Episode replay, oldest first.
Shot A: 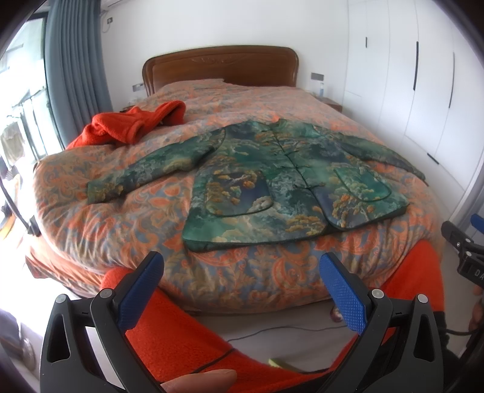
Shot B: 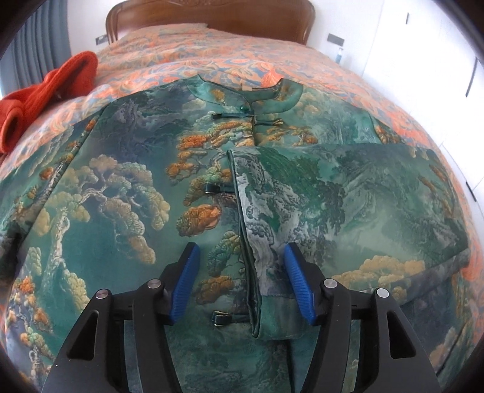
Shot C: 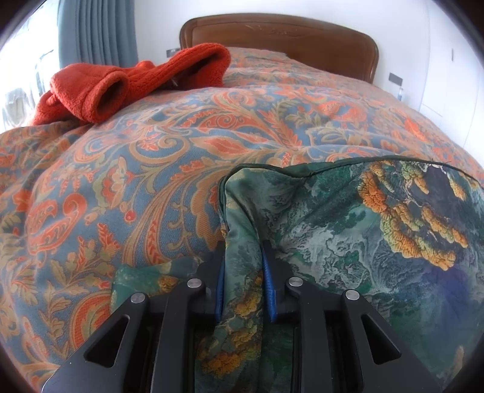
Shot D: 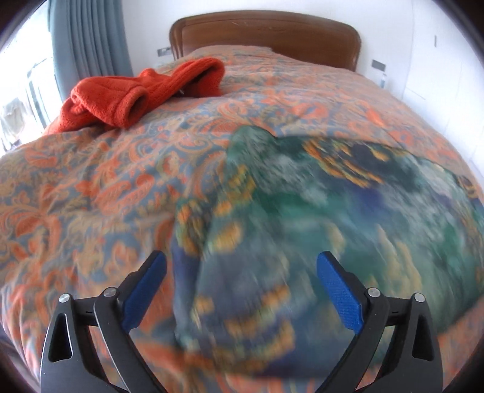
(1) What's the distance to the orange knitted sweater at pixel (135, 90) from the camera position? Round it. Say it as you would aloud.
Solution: thirty-three centimetres
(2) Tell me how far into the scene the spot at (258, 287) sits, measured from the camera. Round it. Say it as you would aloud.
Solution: thirteen centimetres
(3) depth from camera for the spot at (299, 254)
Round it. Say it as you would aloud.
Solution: fourteen centimetres
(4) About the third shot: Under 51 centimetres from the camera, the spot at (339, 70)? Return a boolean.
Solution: false
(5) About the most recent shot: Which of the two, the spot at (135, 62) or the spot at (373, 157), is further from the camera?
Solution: the spot at (135, 62)
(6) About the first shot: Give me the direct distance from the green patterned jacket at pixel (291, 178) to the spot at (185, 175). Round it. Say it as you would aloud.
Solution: twenty-eight centimetres
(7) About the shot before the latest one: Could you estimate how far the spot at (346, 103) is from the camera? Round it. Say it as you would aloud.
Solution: twenty-six centimetres
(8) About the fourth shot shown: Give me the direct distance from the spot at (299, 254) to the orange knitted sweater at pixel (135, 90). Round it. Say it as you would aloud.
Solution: forty-five centimetres
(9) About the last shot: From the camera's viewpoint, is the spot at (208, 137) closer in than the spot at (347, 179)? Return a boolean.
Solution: false
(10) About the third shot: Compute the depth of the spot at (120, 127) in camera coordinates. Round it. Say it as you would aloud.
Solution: twenty centimetres
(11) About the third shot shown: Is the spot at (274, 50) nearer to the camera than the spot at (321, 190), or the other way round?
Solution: the spot at (321, 190)
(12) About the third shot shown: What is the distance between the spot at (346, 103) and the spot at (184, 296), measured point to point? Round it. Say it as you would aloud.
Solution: thirty-six centimetres
